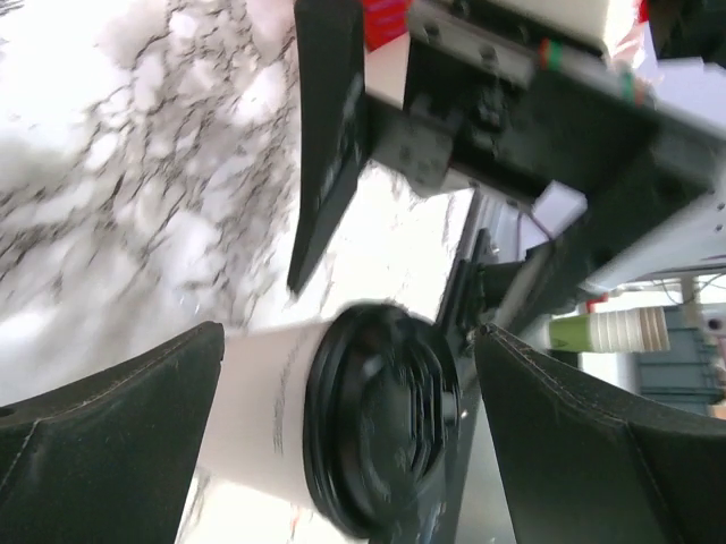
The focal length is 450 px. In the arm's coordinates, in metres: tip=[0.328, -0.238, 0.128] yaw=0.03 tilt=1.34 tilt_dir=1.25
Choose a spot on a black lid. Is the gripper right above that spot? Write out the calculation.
Black lid: pixel (387, 419)
Going straight down, the gripper lands at: (332, 334)
Error right in the picture ~ 0.020 m
Error up in the picture ~ -0.029 m
Picture right, in the arm's axes = (cos(yaw), sin(yaw)) = (cos(0.03), sin(0.03)) = (1.000, 0.030)
Picture up, in the arm's axes = (-sin(yaw), cos(yaw)) = (-0.030, 1.000)
Move = error right * picture right + error up * picture up = 0.020 * (1.000, 0.030) + (-0.029) * (-0.030, 1.000) = (0.021, -0.028) m
Goal = tip + move = (0.328, -0.238) + (0.021, -0.028) = (0.349, -0.266) m
Distance to move = sqrt(0.021**2 + (-0.028)**2) = 0.035 m
Lined up (within 0.02 m)? 0.035 >= 0.02, so no
